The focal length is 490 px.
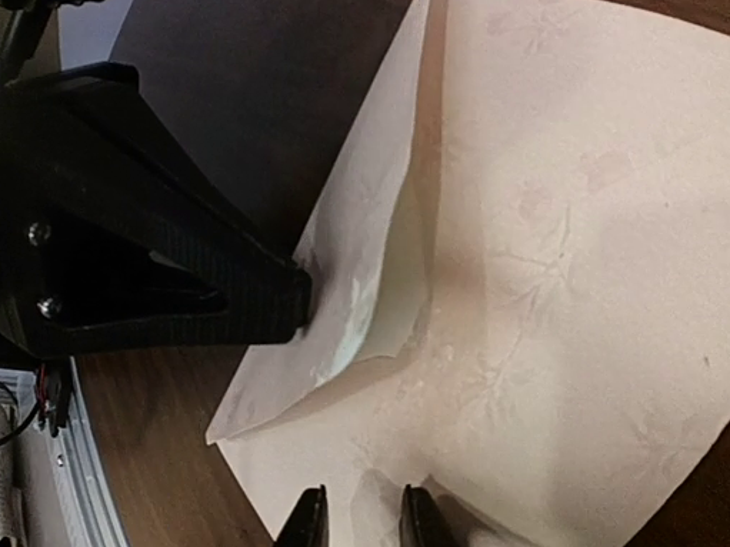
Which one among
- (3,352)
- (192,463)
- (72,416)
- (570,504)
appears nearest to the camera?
(570,504)

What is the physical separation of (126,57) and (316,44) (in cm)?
30.5

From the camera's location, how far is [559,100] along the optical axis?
87 mm

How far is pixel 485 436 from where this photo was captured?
0.292ft

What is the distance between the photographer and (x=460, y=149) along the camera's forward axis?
103mm

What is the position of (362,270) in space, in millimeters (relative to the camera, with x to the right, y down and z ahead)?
(-1, -1, 115)

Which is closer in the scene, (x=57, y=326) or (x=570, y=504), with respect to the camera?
(x=570, y=504)

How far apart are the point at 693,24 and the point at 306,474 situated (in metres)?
0.138

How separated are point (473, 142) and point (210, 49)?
0.174m

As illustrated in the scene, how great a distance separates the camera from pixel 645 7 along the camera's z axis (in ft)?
0.244

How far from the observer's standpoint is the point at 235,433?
0.146 meters

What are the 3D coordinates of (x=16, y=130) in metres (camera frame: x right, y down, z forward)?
(-0.072, -0.029, 0.079)

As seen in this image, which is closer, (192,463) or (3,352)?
(192,463)

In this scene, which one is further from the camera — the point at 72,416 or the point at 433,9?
the point at 72,416

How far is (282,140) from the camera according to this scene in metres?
0.155

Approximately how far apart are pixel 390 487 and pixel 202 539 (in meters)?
0.104

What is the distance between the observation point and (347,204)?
12.4 cm

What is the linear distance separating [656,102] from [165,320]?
11.1 cm

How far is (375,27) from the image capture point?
130mm

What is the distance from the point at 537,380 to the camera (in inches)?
3.27

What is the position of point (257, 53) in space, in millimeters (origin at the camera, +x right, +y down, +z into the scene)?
(-43, -88, 178)

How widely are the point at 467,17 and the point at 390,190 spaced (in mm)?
47

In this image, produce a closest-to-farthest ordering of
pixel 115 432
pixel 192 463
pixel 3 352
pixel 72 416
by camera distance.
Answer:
pixel 192 463 → pixel 115 432 → pixel 72 416 → pixel 3 352
